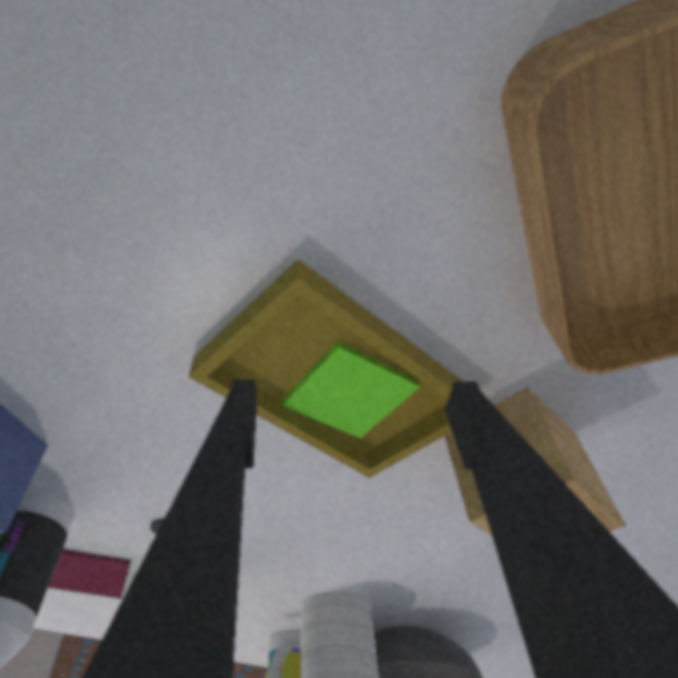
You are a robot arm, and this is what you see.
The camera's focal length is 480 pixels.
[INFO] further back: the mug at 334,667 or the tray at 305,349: mug
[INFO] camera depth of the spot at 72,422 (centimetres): 30
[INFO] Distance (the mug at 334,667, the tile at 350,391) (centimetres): 29
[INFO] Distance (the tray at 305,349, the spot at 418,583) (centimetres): 31
